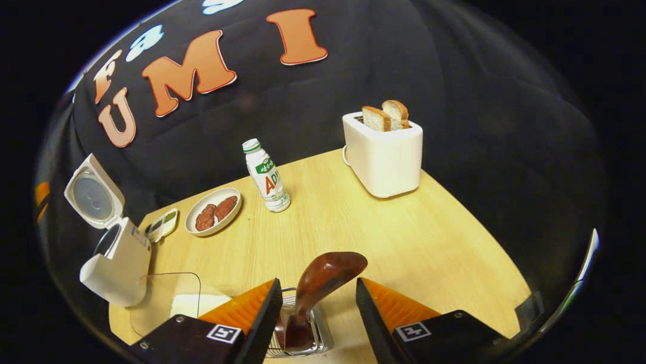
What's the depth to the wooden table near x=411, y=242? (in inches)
It's about 11.5 in away.
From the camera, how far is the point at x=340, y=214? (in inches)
Around 16.0 in.
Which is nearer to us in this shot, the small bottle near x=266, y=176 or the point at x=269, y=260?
The point at x=269, y=260 is closer to the camera.
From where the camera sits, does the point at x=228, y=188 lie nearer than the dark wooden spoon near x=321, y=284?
no
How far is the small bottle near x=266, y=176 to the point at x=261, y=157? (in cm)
The distance is about 4.8 cm.
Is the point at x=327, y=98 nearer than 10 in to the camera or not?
no
